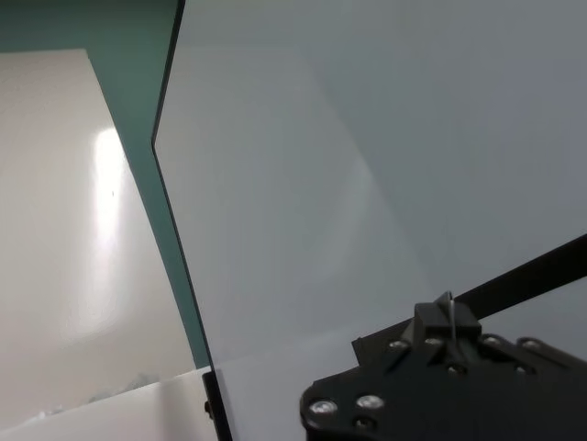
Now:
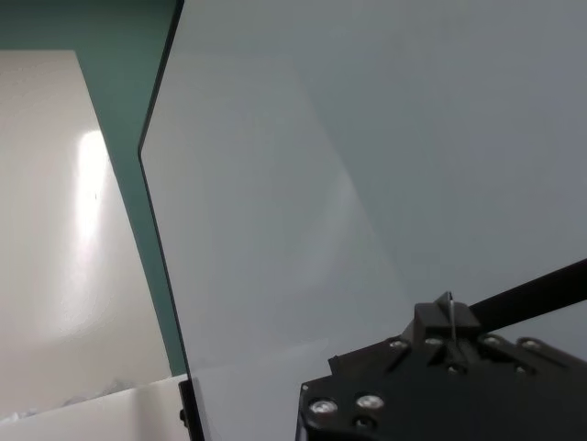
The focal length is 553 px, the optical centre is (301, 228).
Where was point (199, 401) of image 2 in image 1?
[223, 392]
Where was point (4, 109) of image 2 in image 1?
[18, 110]
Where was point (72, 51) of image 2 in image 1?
[83, 50]
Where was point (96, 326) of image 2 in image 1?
[119, 322]
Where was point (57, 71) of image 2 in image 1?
[69, 70]
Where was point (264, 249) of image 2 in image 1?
[281, 235]
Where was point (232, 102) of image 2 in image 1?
[242, 85]
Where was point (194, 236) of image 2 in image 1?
[211, 226]
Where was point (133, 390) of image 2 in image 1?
[157, 384]
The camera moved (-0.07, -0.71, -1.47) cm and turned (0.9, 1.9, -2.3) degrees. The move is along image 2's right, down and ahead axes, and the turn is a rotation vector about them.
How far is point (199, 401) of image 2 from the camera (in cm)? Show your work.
Same point in image 1: (223, 392)
Lens distortion: small
Corrected for the turn = (223, 392) rotated by (-0.9, -1.9, 2.3) degrees = (197, 399)
Parallax in x = 197 - 199 = -2 px, too small to triangulate
Depth by eye ≈ 83.9 cm
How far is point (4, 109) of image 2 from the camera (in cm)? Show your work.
Same point in image 1: (18, 110)
Lens distortion: small
Corrected for the turn = (18, 110) rotated by (-0.9, -1.9, 2.3) degrees = (0, 105)
Parallax in x = 0 - 4 = -4 px, too small to triangulate
Depth by eye ≈ 152.2 cm
